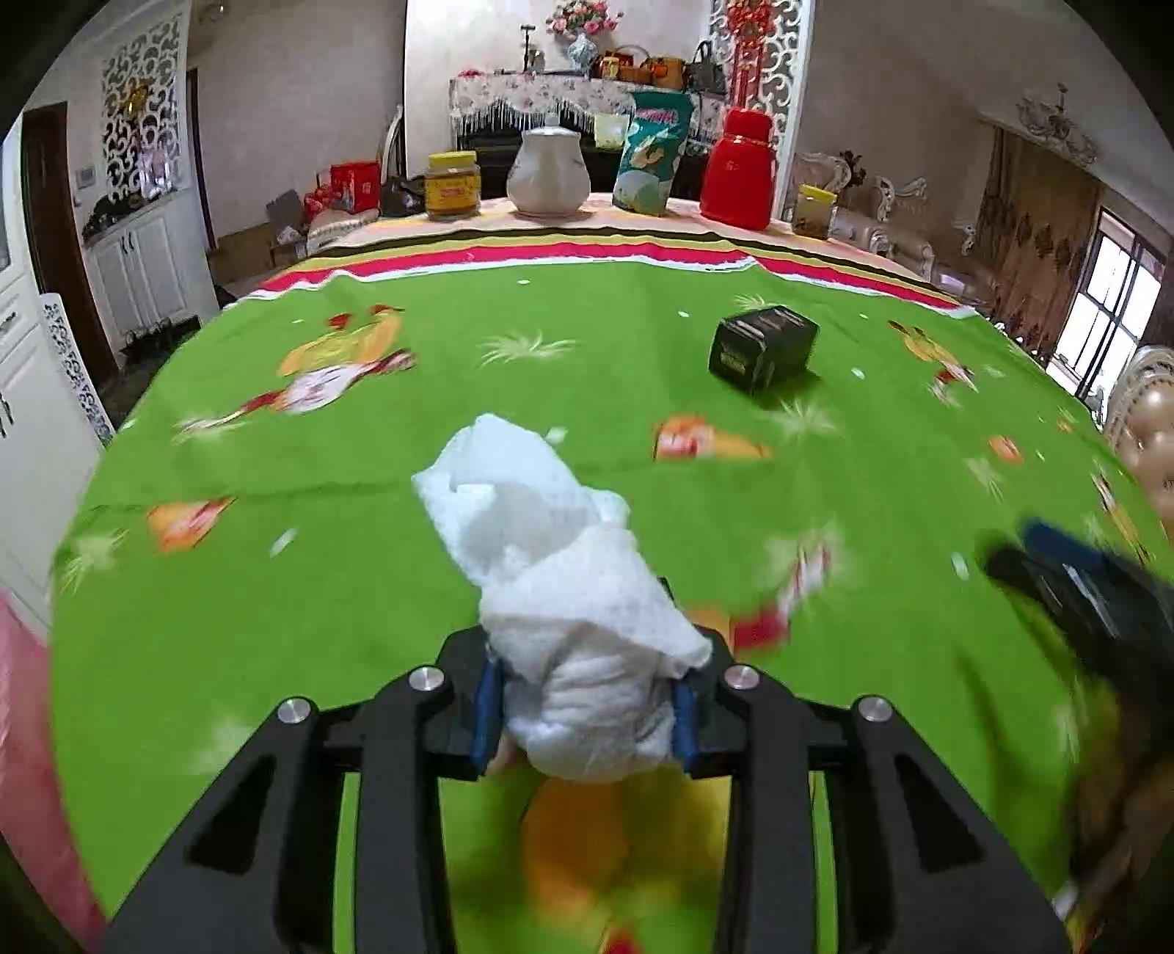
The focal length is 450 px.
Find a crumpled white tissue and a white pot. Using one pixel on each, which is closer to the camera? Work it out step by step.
Crumpled white tissue: at (566, 602), depth ≈ 7.6 cm
White pot: at (549, 173), depth ≈ 53.0 cm
Comparison: 7.6 < 53.0
Answer: crumpled white tissue
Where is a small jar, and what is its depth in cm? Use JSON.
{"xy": [815, 211], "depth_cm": 69.0}
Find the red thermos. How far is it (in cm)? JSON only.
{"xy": [738, 180], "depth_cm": 63.1}
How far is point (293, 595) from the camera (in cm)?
15.3
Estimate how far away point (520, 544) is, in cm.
8.9
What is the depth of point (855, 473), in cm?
23.0
